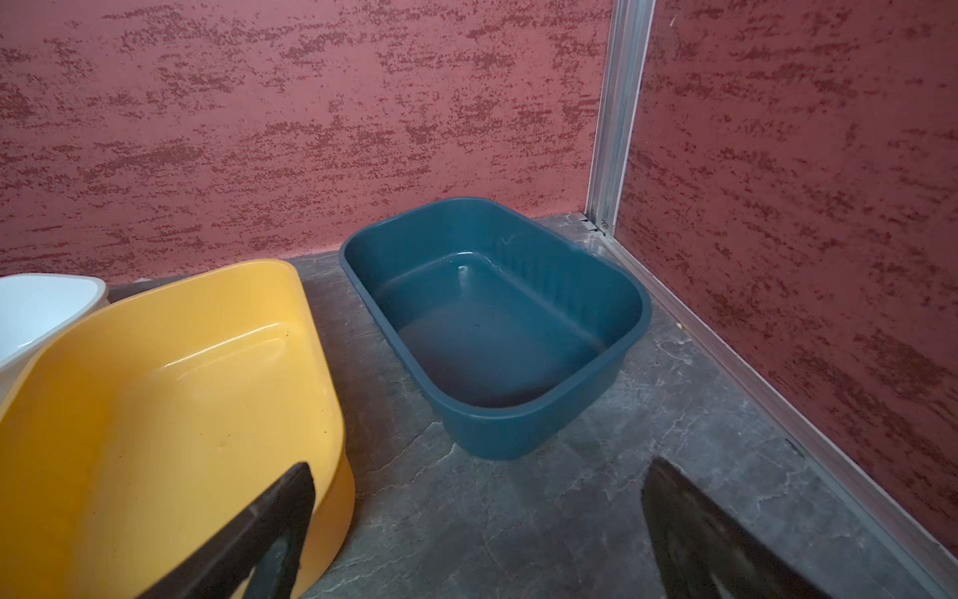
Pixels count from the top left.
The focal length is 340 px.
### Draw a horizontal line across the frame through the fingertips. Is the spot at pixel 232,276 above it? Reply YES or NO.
YES

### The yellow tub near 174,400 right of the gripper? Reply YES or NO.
NO

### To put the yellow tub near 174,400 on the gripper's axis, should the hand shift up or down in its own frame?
down

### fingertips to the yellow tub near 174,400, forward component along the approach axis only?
137 mm

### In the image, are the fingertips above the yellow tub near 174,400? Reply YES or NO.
NO

